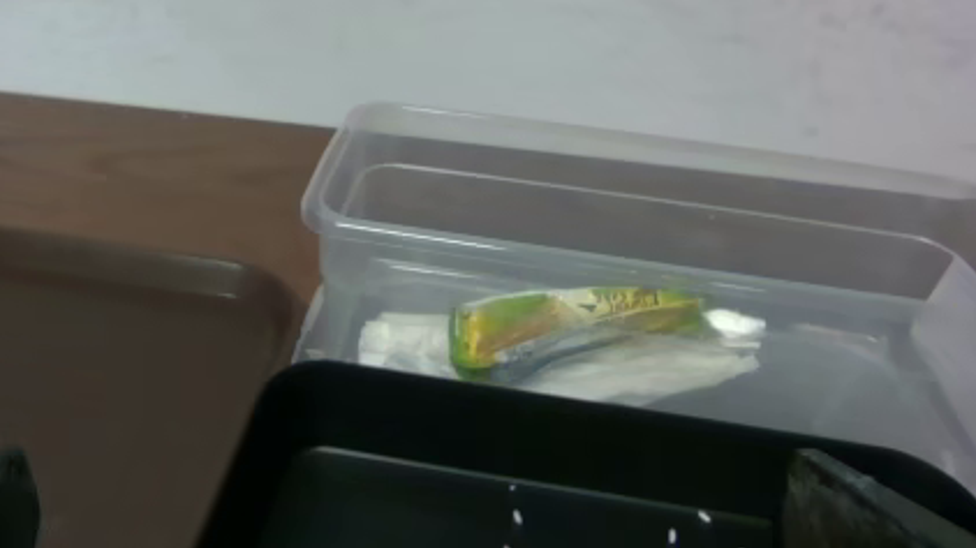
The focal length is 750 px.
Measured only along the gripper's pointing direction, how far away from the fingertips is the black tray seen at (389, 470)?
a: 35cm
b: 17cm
b
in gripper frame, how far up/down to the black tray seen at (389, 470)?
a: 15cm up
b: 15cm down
b
